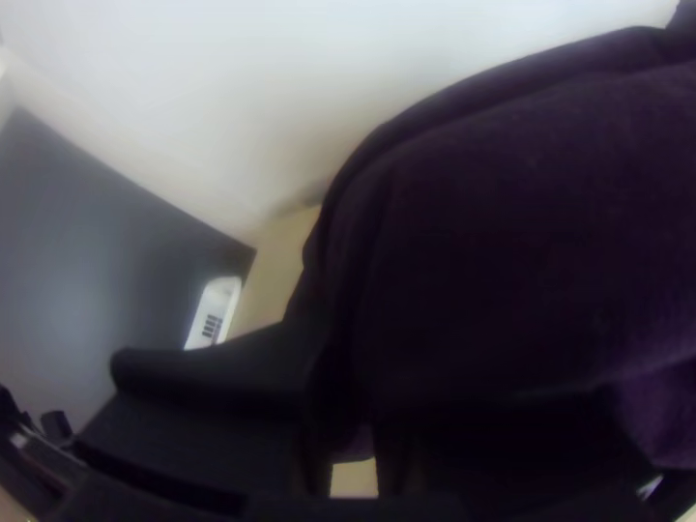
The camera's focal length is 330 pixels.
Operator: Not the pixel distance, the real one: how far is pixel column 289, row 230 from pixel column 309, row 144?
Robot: 18.6cm
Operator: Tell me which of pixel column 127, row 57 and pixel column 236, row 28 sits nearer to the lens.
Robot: pixel column 236, row 28
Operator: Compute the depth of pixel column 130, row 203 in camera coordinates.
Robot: 136.1cm
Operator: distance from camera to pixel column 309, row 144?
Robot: 66.1cm
